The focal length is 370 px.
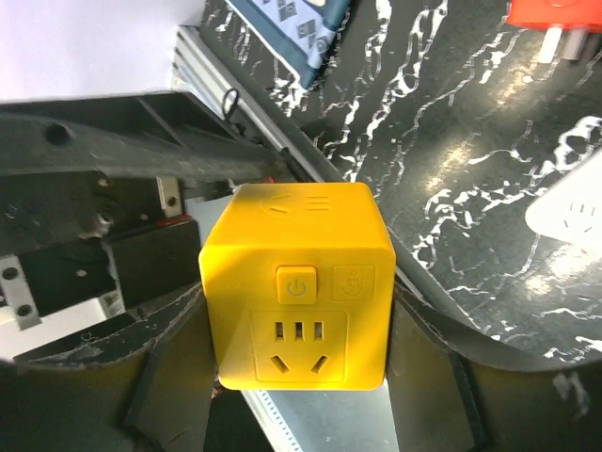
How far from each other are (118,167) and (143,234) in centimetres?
6.5

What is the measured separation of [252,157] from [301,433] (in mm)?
695

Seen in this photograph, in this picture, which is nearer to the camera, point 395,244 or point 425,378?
point 425,378

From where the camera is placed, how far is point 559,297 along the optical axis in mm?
307

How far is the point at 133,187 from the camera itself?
18.9 centimetres

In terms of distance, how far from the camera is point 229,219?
0.405 feet

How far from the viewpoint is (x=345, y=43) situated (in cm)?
40.1

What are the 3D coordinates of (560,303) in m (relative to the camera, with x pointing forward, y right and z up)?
(0.308, 0.216, -0.062)

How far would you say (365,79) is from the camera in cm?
39.4

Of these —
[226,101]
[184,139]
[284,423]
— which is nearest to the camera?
[184,139]

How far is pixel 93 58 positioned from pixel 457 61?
0.583 m

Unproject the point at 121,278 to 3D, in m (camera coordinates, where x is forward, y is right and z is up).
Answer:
(0.190, -0.095, -0.025)

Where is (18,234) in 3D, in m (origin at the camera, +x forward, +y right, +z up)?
(0.154, -0.121, -0.002)

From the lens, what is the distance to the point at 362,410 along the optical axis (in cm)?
53.9

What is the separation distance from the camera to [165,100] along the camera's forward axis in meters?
0.174

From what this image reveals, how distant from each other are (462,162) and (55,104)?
313 mm

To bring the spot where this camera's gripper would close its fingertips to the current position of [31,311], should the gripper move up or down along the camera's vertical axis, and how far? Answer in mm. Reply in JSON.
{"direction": "down", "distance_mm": 20}

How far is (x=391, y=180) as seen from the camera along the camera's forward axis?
0.402 m

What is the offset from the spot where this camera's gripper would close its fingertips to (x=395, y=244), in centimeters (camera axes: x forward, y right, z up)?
(27.2, 10.6, 0.3)

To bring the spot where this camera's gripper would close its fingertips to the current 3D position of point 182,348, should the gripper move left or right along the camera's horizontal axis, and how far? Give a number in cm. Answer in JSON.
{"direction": "left", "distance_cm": 2.9}

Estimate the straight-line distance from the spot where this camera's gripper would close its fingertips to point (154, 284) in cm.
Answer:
9.9

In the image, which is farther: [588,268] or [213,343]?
[588,268]

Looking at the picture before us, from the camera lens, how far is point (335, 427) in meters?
0.606

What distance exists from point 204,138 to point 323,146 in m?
0.328

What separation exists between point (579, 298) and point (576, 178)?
11.0 cm

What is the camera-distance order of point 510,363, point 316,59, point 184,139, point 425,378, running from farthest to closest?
point 316,59
point 184,139
point 425,378
point 510,363

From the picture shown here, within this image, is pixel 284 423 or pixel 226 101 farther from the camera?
pixel 284 423
